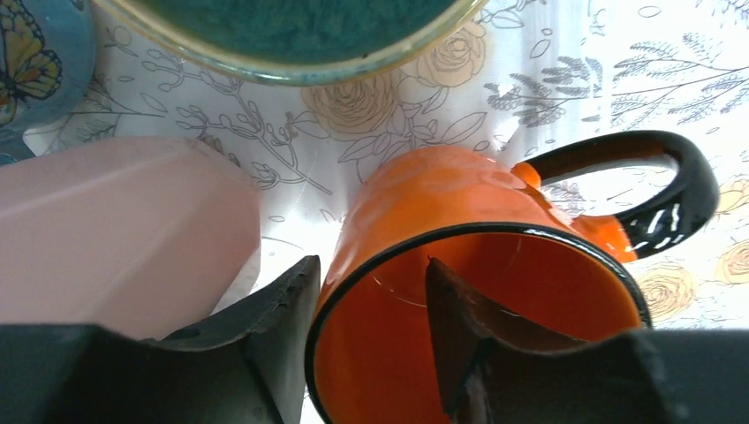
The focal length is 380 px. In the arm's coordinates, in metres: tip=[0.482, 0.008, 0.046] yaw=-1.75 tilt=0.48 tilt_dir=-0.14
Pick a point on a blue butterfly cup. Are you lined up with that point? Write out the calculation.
Blue butterfly cup: at (35, 62)
Spot straight below the gripper: (372, 229)
Error right in the image ≈ -0.104 m
Error up in the image ≈ 0.073 m
Image right, in the arm's axes = (cos(yaw), sin(yaw)) = (cos(-1.75), sin(-1.75)) = (-0.178, -0.984)
Image up, in the arm's axes = (-sin(yaw), cos(yaw)) = (0.984, -0.178)
Move = error right × image right + error up × image up = -0.104 × (-0.178, -0.984) + 0.073 × (0.984, -0.178) = (0.090, 0.089) m
New position = tip + move = (0.482, 0.008) + (0.090, 0.089) = (0.572, 0.097) m
Length of the move = √(0.090² + 0.089²) = 0.127 m
Lined up (within 0.02 m)? 0.127 ≥ 0.02, so no
